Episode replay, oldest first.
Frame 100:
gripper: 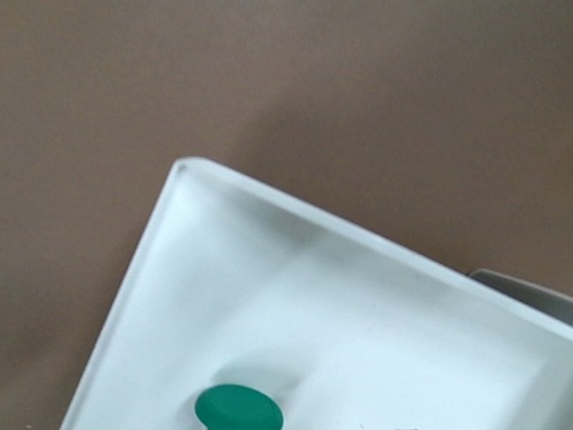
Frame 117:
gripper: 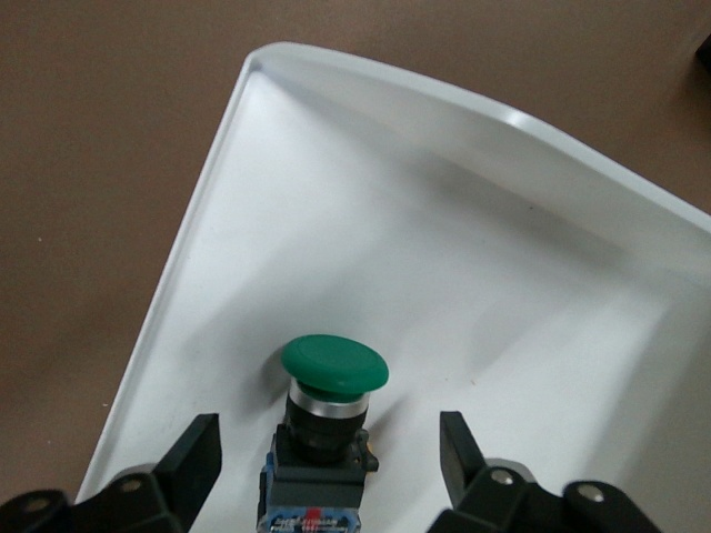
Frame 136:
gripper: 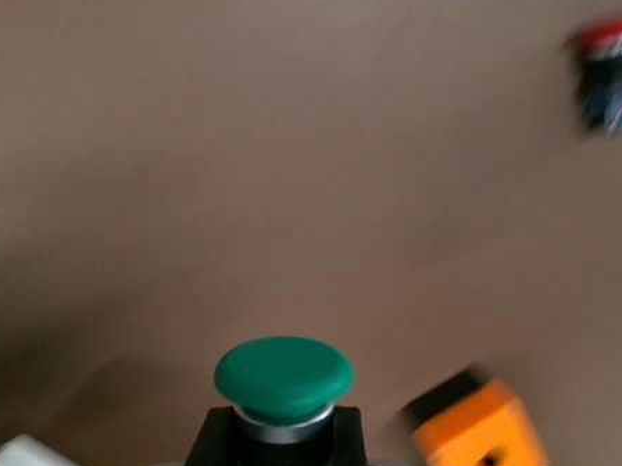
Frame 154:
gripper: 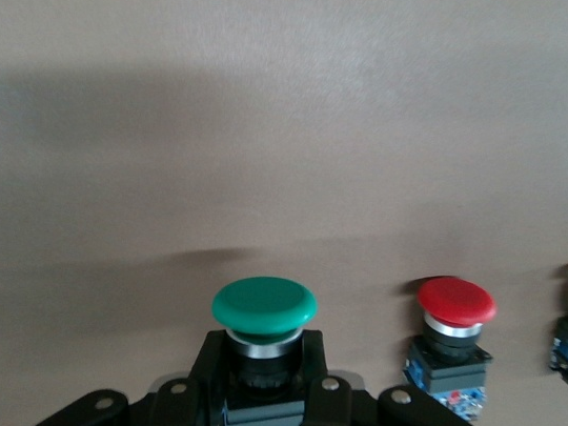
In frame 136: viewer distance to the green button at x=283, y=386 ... 14.1 centimetres
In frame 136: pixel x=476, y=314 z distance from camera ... 44.3 centimetres
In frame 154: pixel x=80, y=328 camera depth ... 20.2 centimetres
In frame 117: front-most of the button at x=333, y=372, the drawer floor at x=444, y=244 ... The button
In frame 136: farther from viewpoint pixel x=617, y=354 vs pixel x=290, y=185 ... Pixel x=617, y=354
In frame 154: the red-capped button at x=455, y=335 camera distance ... 20.4 centimetres
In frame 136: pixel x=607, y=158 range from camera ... 43.1 centimetres
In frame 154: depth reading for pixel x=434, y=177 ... 20.6 centimetres
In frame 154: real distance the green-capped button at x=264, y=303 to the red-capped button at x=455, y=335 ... 11.3 centimetres
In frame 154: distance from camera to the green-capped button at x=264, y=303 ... 14.8 centimetres
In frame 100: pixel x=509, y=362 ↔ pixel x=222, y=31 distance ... 23.5 centimetres
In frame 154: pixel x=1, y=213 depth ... 18.0 centimetres
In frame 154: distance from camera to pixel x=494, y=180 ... 21.2 centimetres
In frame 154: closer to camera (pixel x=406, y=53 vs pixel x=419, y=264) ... Pixel x=406, y=53
